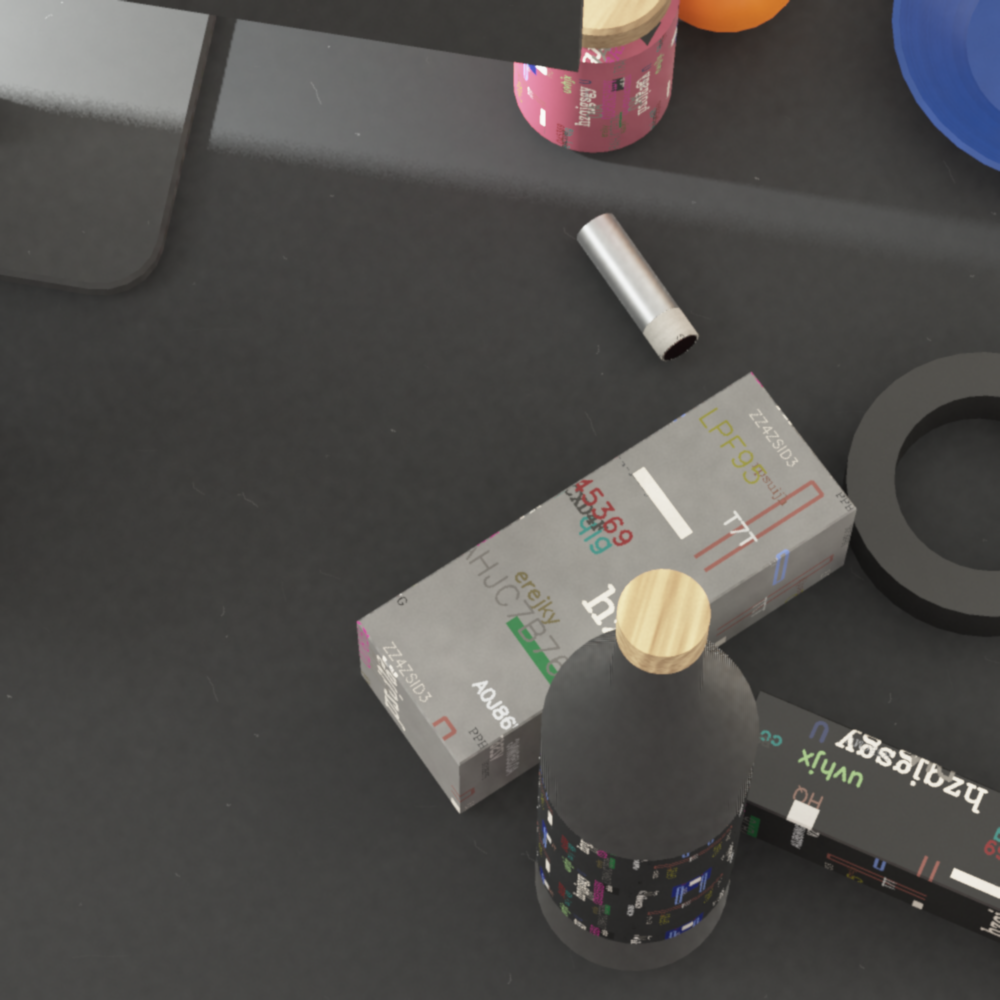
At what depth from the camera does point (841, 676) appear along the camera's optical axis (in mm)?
1584

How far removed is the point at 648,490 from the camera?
5.071 ft

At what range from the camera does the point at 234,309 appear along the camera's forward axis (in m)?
1.64

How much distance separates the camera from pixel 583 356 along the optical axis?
1.64 meters

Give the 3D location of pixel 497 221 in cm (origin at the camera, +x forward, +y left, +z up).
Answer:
(165.8, 0.1, 11.7)

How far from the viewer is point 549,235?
1656 millimetres

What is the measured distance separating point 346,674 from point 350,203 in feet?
0.69

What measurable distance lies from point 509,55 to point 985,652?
30.5 cm

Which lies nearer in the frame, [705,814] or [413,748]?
[705,814]

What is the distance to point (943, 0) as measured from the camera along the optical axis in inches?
66.35

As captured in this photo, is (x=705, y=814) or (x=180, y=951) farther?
(x=180, y=951)

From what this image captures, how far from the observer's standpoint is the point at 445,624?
152.5 cm

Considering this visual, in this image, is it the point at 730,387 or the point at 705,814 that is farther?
the point at 730,387

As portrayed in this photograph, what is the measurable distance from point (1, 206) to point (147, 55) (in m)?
0.09

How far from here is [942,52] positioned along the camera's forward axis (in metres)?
1.68

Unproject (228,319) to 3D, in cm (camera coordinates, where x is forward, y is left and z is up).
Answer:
(164.1, 11.2, 7.5)

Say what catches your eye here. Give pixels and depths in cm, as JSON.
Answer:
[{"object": "battery", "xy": [637, 287], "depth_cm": 162.8}]

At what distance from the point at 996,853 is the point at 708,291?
0.910 ft
